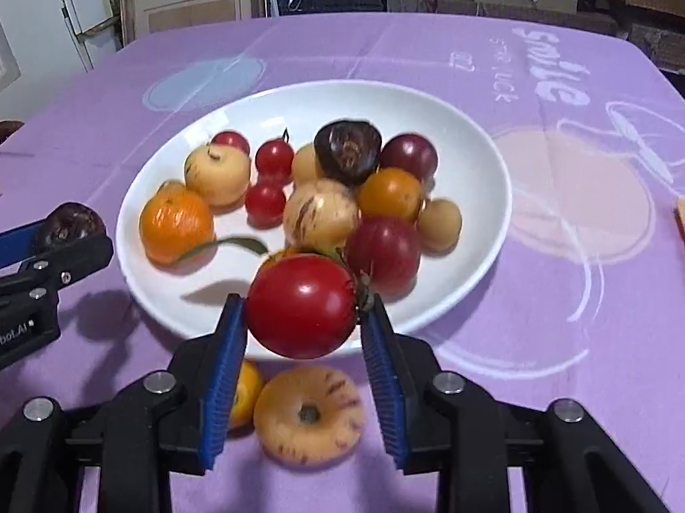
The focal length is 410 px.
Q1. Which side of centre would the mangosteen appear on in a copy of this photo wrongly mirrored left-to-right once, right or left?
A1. Right

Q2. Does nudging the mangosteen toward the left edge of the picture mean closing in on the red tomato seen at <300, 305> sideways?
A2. No

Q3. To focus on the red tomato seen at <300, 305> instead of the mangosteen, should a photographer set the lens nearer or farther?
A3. Nearer

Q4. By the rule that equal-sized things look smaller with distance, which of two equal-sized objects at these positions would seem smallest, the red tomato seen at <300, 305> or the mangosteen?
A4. The mangosteen

